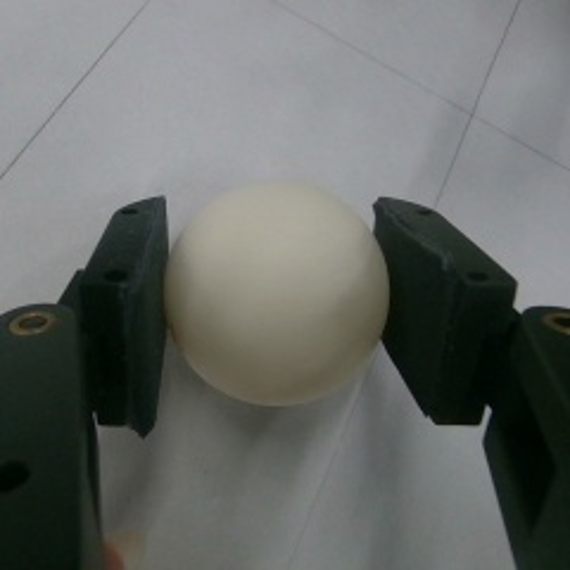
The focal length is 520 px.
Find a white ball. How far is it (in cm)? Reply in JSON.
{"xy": [274, 290], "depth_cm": 8.6}
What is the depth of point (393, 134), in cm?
13.8
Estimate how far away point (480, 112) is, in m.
0.147
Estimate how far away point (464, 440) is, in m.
0.115
